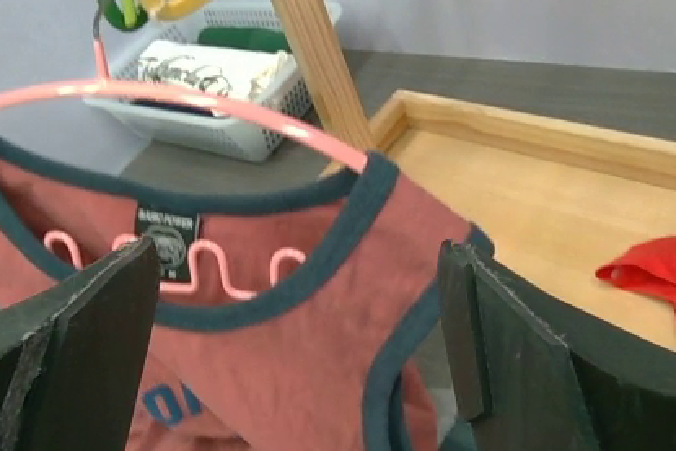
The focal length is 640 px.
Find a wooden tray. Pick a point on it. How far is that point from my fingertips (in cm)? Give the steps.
Where the fingertips would meet: at (298, 262), depth ≈ 14.9 cm
Wooden tray: at (562, 192), depth ≈ 63.7 cm
Ahead = object depth − fingertip depth = 63.7 − 14.9 = 48.8 cm
Right of the fingertips ≈ 25.5 cm
Down from the fingertips ≈ -1.0 cm
Total distance = √(ahead² + right² + down²) = √(48.8² + 25.5² + (-1.0)²) = 55.1 cm
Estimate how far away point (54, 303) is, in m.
0.103
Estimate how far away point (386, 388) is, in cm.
32.1
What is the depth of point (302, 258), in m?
0.333
